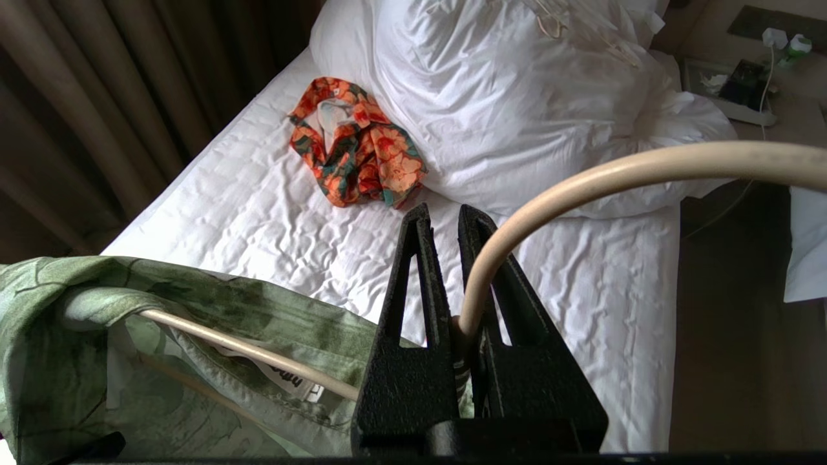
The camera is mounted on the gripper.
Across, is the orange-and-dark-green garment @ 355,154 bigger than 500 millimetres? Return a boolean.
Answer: False
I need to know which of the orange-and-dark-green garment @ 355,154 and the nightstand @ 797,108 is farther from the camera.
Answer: The nightstand is the more distant one.
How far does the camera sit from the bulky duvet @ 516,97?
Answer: Roughly 33.8 inches from the viewpoint.
